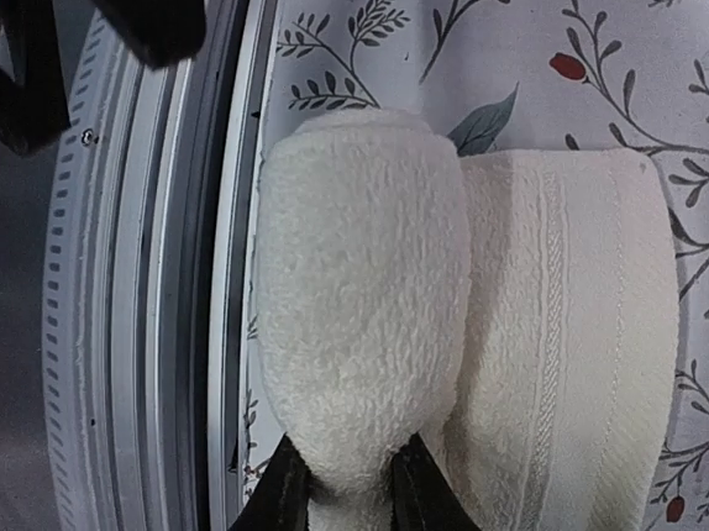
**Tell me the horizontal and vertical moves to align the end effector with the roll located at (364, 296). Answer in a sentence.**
Getting the TCP in line with the roll located at (364, 296) takes 0.2 cm right and 4.6 cm up.

